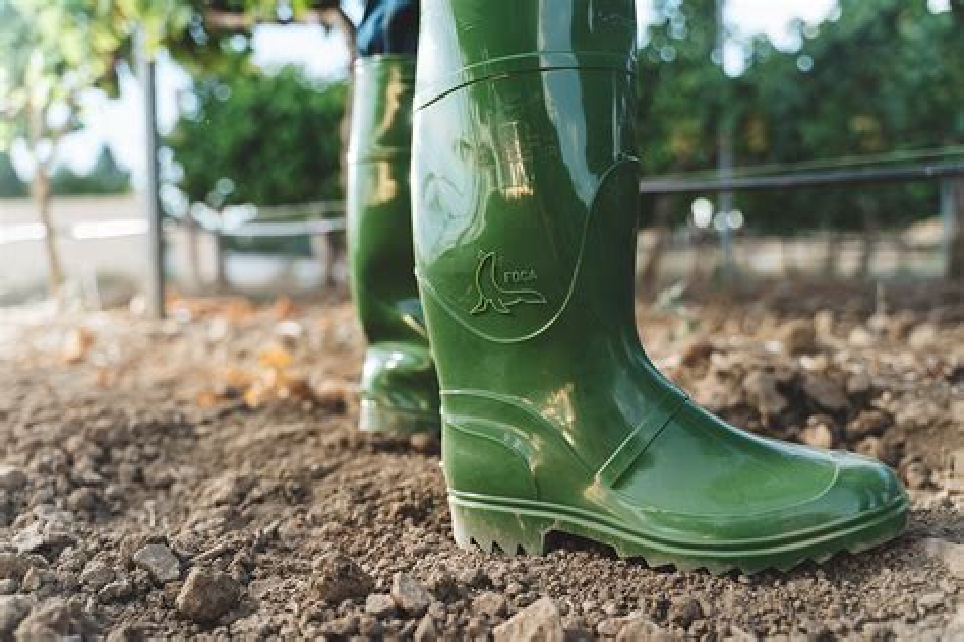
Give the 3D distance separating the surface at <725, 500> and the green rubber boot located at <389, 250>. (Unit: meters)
0.378
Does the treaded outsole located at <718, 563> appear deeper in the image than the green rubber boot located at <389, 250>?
no
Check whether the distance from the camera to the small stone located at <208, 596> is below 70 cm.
no
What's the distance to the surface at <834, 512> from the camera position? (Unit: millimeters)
1062
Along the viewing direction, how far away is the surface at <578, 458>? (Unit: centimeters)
110.1
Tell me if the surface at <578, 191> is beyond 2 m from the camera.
no
